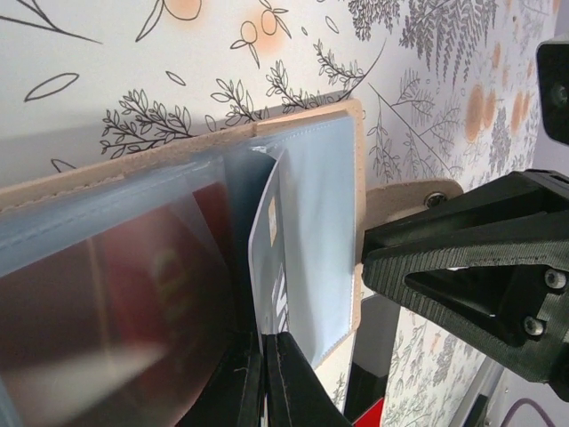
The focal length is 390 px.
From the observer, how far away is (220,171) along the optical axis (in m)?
0.09

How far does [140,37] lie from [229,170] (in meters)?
0.04

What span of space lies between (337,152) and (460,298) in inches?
3.51

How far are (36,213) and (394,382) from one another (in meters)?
0.25

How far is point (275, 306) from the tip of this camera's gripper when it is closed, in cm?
2.2

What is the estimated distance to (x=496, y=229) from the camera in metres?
0.15

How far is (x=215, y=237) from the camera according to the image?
0.304ft

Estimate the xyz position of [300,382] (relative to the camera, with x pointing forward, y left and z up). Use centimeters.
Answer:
(6.5, -0.3, -2.9)

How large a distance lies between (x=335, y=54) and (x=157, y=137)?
79mm

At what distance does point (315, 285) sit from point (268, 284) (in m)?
0.03

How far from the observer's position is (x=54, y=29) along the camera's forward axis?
6.7 centimetres

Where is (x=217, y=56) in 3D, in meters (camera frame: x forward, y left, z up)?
(0.097, 0.017, 0.040)

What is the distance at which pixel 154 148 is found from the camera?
0.09 meters

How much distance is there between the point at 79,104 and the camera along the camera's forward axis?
73mm

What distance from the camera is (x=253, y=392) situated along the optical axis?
0.07 m

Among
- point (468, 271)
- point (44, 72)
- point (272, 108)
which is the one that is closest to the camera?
point (44, 72)

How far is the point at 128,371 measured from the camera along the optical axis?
7.6 cm

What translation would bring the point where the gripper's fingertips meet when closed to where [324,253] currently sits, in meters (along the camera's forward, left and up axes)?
(0.048, -0.020, 0.019)

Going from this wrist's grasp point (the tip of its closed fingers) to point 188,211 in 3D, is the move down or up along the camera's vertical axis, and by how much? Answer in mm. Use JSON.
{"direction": "up", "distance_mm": 35}

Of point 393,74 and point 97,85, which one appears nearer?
point 97,85

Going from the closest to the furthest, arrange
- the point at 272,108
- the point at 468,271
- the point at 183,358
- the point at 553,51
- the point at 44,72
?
the point at 44,72 → the point at 183,358 → the point at 272,108 → the point at 553,51 → the point at 468,271

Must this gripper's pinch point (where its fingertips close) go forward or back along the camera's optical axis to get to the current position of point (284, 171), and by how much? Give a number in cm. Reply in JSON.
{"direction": "forward", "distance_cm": 1.9}

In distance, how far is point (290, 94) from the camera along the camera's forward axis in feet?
0.40

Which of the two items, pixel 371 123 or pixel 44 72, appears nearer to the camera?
pixel 44 72

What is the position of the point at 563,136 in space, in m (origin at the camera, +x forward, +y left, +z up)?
(0.162, -0.112, 0.031)

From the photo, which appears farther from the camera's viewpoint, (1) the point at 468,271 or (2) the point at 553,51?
(1) the point at 468,271

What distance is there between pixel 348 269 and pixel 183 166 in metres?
0.10
